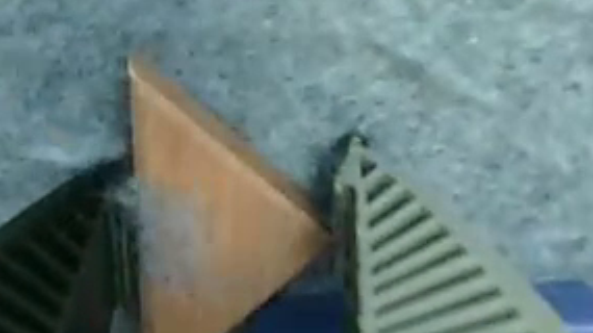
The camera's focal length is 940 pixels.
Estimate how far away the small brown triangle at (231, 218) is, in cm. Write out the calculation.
True span ≈ 2.1 cm
Edges: (137, 224), (312, 214)
Span in pixels = √((312 - 137)² + (224 - 214)²) = 175 px
Distance = focal length · true span / span in pixels = 940 · 2.1 / 175 = 11.3 cm
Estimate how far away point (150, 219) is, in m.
0.111
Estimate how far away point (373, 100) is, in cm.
11.3
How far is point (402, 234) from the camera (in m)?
0.103
